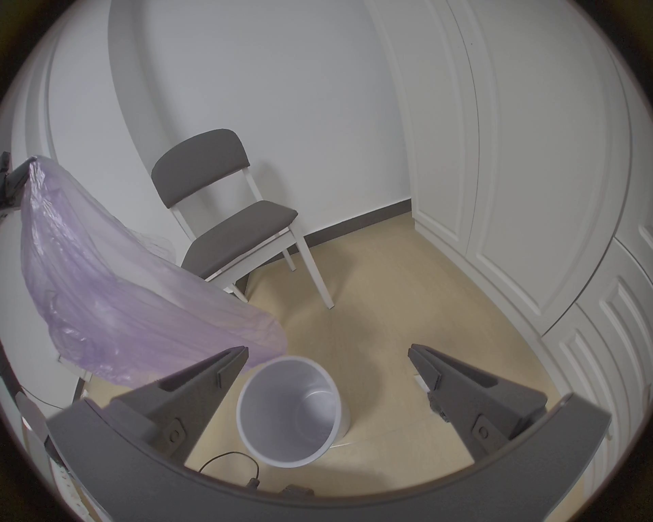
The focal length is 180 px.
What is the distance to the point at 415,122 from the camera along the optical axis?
537mm

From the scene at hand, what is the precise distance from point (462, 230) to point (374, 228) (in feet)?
1.851

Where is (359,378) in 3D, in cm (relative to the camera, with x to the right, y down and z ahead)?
(10.4, 36.4, 48.2)

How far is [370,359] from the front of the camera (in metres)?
0.517

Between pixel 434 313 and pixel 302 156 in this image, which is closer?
pixel 434 313

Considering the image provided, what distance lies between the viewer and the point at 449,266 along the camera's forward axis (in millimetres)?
682

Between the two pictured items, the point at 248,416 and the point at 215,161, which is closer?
the point at 248,416

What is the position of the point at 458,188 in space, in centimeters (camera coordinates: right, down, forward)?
(45.7, -25.0, 49.1)

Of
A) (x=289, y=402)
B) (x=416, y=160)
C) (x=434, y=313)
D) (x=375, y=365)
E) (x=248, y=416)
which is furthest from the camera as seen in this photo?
(x=416, y=160)

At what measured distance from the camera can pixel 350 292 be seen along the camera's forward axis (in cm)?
75.9

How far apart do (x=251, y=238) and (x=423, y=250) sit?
770 mm

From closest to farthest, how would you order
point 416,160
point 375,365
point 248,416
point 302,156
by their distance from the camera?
1. point 248,416
2. point 375,365
3. point 416,160
4. point 302,156

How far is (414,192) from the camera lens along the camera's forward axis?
0.781 meters

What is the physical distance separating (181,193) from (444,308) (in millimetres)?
1086

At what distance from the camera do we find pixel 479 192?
0.412 meters

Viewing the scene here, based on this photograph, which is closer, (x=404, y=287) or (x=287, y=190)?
(x=404, y=287)

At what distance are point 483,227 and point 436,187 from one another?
0.258m

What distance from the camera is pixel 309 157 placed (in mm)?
824

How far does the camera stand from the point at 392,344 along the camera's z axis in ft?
1.740

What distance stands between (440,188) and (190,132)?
3.861 ft

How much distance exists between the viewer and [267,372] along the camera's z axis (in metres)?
0.361

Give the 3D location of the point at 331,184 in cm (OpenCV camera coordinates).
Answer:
(2.6, -42.7, 92.5)

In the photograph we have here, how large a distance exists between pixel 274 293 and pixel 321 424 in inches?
25.19
